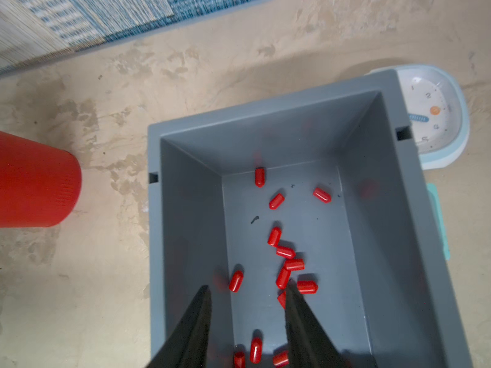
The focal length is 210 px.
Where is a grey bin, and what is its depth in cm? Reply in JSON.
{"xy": [328, 137], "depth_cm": 17.4}
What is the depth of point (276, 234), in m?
0.217
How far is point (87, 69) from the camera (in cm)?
33.1
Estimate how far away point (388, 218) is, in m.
0.124
